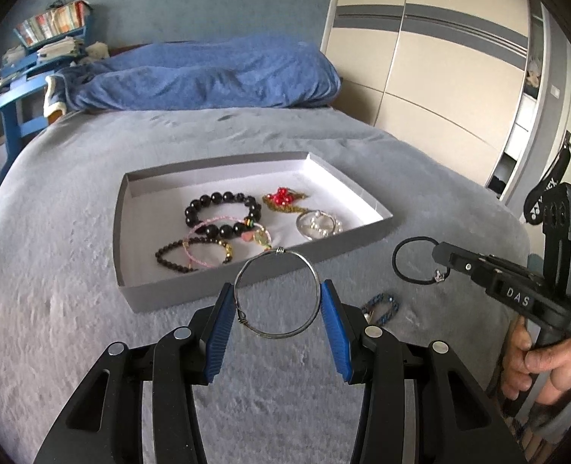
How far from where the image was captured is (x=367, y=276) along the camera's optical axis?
0.228 m

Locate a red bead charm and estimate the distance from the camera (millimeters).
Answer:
(281,197), 298 millimeters

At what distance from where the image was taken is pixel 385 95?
1.304m

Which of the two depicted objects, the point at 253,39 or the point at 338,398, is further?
the point at 253,39

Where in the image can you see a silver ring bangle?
(313,225)

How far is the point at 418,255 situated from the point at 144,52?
136.2 cm

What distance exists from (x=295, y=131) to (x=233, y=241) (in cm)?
48.9

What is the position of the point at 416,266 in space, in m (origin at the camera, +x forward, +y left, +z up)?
(0.250, -0.159, -0.042)

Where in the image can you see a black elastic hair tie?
(412, 261)

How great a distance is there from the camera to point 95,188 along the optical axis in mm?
266

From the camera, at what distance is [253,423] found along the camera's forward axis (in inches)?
4.28

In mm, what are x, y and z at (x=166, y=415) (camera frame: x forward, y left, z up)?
(39, 29, -46)

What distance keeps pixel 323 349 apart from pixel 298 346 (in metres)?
0.019

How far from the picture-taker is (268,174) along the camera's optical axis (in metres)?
0.360

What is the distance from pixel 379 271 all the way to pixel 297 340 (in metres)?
0.123

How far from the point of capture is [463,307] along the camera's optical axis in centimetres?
20.5

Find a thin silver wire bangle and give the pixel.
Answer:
(277, 293)

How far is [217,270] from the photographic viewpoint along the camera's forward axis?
161 mm

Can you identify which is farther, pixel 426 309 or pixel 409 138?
pixel 409 138

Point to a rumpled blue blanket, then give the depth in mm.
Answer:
[211,75], 792 mm

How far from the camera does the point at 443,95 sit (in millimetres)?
940

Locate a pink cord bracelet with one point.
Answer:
[203,246]

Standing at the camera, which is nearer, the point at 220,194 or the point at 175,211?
the point at 175,211
